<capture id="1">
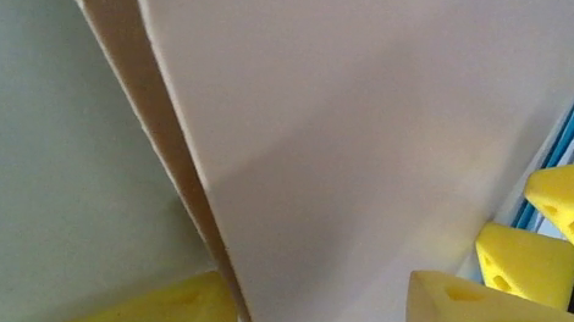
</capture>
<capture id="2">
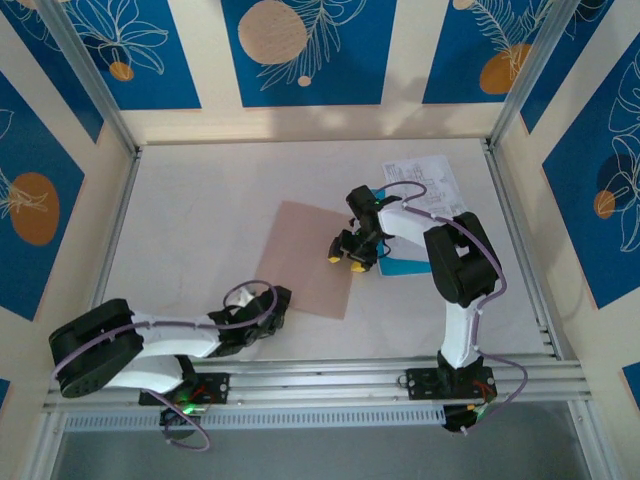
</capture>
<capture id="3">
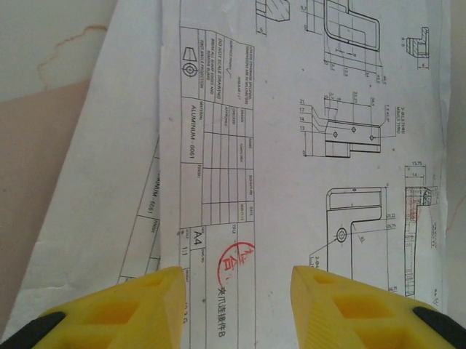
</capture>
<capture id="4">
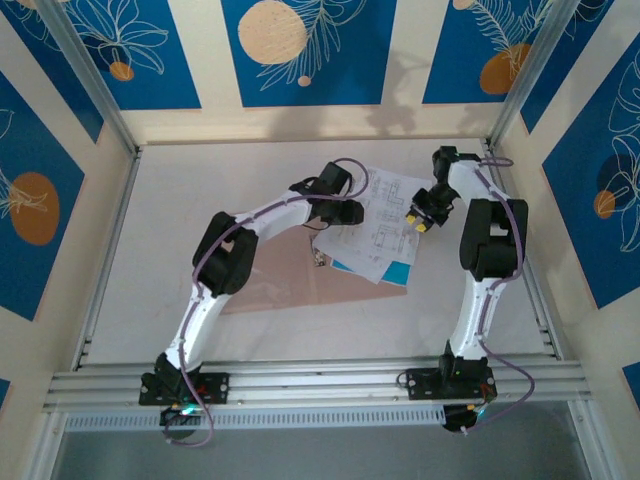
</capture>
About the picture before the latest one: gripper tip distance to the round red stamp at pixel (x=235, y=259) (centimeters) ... 4
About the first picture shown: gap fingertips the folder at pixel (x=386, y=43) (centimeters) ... 6
